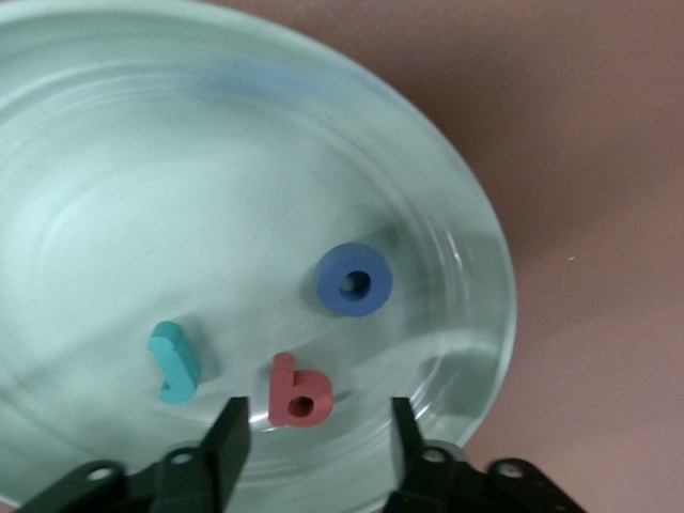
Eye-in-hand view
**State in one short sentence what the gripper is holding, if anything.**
The gripper's jaws are open and it isn't holding anything.

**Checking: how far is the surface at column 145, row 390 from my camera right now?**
15.8 centimetres.

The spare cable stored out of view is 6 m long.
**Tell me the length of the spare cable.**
6 m

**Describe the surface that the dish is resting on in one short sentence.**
The dish rests on a plain, pinkish-brown surface.

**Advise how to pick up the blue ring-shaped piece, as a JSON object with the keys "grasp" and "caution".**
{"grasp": "Close the jaws gently on opposite sides of its outer edge.", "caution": "Avoid scraping or pushing against the dish."}

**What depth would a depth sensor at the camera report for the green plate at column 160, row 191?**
About 12.2 centimetres.

